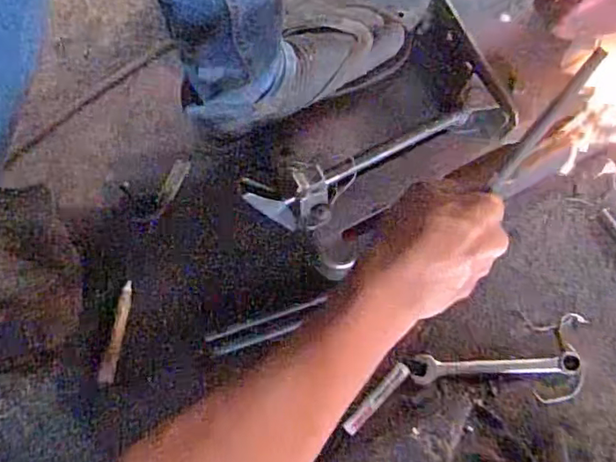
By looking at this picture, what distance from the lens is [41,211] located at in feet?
2.238

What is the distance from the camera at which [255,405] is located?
32.4 centimetres

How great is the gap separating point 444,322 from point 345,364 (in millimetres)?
377

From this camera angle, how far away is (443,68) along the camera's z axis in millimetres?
635

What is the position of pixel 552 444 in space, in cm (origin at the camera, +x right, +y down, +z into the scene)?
(26.7, 23.4, 62.2)

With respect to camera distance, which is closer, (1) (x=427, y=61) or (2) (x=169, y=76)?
(1) (x=427, y=61)

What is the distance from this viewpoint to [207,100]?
0.550m

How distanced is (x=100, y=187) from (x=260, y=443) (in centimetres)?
49.5

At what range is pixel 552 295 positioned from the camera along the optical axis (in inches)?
27.34

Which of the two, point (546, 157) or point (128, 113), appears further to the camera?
point (128, 113)

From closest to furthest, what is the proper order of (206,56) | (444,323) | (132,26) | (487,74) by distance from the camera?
(206,56) < (487,74) < (444,323) < (132,26)

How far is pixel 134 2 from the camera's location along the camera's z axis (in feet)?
2.564

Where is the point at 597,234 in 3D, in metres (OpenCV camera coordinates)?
(0.361, 0.004, 0.708)

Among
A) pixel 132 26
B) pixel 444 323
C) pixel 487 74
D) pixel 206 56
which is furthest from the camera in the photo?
pixel 132 26

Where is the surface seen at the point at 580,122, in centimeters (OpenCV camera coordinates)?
(28.6, -11.4, 59.4)

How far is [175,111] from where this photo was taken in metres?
0.739

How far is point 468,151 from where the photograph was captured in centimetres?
62.8

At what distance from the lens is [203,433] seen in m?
0.310

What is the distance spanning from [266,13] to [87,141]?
34.8cm

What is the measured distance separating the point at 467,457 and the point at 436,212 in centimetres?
35.9

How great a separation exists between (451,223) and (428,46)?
35.1cm

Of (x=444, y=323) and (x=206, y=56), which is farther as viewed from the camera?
(x=444, y=323)

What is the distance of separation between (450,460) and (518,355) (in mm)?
157
